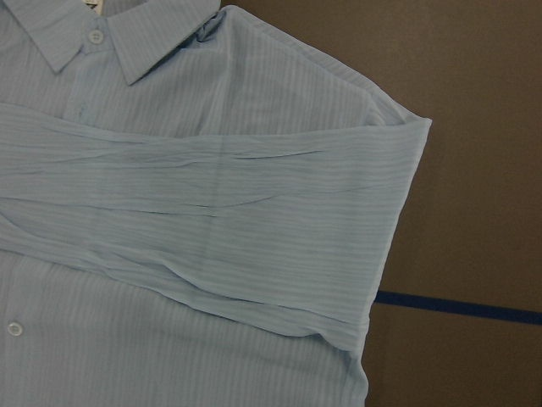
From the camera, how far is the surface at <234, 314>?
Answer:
30.8 centimeters
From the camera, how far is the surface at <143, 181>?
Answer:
32.7 centimeters
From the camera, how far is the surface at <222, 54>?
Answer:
32.9 centimeters
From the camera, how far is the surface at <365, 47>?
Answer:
33.6 centimeters
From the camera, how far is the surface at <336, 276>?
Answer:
30.3 centimeters
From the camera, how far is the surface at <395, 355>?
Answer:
30.4 centimeters
